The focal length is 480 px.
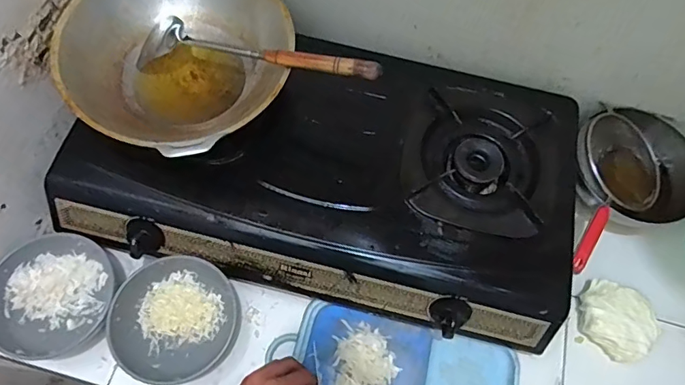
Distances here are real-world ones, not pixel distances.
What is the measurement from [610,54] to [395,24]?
321 mm

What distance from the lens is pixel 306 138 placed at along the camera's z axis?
701 mm

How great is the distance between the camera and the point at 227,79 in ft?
2.262

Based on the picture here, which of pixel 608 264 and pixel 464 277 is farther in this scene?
pixel 608 264

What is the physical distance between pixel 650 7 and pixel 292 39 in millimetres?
477

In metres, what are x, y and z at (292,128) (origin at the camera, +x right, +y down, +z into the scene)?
(-0.072, -0.092, 0.691)

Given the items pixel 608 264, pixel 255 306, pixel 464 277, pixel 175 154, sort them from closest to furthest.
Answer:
pixel 175 154
pixel 464 277
pixel 255 306
pixel 608 264

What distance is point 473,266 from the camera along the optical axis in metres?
0.626

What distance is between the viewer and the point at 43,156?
0.668m

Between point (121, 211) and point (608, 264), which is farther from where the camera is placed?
point (608, 264)

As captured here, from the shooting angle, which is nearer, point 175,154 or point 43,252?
point 175,154

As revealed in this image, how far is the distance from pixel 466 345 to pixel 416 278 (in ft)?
0.475

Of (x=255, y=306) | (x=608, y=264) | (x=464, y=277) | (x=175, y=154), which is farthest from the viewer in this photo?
(x=608, y=264)

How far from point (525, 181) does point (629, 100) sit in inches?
10.21

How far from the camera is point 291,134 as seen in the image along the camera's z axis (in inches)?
27.25

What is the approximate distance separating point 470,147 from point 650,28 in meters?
0.290

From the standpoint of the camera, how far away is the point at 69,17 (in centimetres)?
62.4

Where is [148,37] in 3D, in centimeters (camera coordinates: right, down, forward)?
(-27.6, -22.0, 68.4)

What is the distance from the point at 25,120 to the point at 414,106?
522 millimetres

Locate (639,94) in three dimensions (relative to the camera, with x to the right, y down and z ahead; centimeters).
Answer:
(47.2, -15.5, 76.5)

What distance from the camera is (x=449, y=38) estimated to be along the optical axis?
2.502ft

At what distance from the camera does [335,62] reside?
1.907 ft

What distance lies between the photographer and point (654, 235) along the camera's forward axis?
2.602ft
